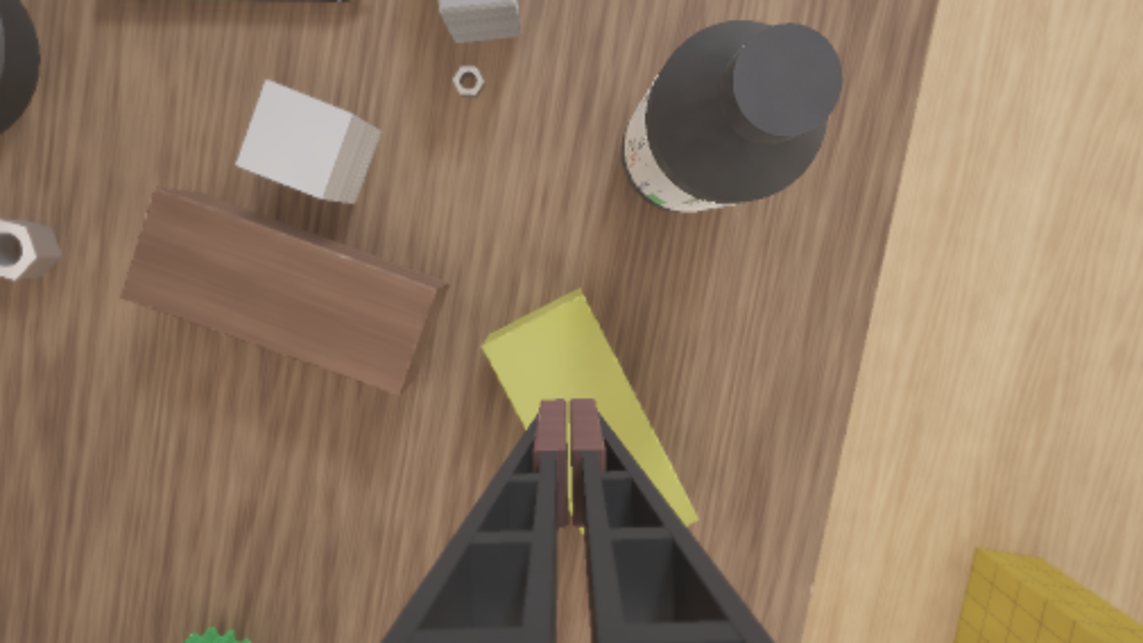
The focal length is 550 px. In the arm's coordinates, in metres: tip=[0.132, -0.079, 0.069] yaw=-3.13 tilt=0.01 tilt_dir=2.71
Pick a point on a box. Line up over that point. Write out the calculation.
Box: at (578, 367)
Spot straight below the gripper: (564, 356)
Gap right in the image ≈ 0.006 m
Gap up in the image ≈ -0.005 m
Image right, in the arm's axes = (cos(yaw), sin(yaw)) = (cos(-3.13), sin(-3.13)) = (-1.000, -0.012)
Image up, in the arm's axes = (-sin(yaw), cos(yaw)) = (0.012, -1.000)
Move = gap right × image right + gap up × image up = 0.006 × (-1.000, -0.012) + (-0.005) × (0.012, -1.000) = (-0.006, 0.005) m
Goal = tip + move = (0.132, -0.079) + (-0.006, 0.005) = (0.126, -0.074) m
Length of the move = √((-0.006)² + 0.005²) = 0.008 m
Lined up before moving (within 0.02 m)? 0.008 < 0.02, so yes
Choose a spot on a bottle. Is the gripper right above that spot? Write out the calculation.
Bottle: at (732, 116)
Spot straight below the gripper: (564, 356)
Gap right in the image ≈ 0.049 m
Gap up in the image ≈ 0.087 m
Image right, in the arm's axes = (cos(yaw), sin(yaw)) = (cos(-3.13), sin(-3.13)) = (-1.000, -0.012)
Image up, in the arm's axes = (-sin(yaw), cos(yaw)) = (0.012, -1.000)
Move = gap right × image right + gap up × image up = 0.049 × (-1.000, -0.012) + 0.087 × (0.012, -1.000) = (-0.048, -0.088) m
Goal = tip + move = (0.132, -0.079) + (-0.048, -0.088) = (0.084, -0.167) m
Length of the move = √((-0.048)² + (-0.088)²) = 0.100 m
Lined up (within 0.02 m)? 0.100 ≥ 0.02, so no
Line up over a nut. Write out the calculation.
Nut: at (460, 78)
Spot straight below the gripper: (564, 356)
Gap right in the image ≈ -0.045 m
Gap up in the image ≈ 0.132 m
Image right, in the arm's axes = (cos(yaw), sin(yaw)) = (cos(-3.13), sin(-3.13)) = (-1.000, -0.012)
Image up, in the arm's axes = (-sin(yaw), cos(yaw)) = (0.012, -1.000)
Move = gap right × image right + gap up × image up = -0.045 × (-1.000, -0.012) + 0.132 × (0.012, -1.000) = (0.047, -0.131) m
Goal = tip + move = (0.132, -0.079) + (0.047, -0.131) = (0.179, -0.210) m
Length of the move = √(0.047² + (-0.131)²) = 0.139 m
Lined up before moving (within 0.02 m)? 0.139 ≥ 0.02, so no
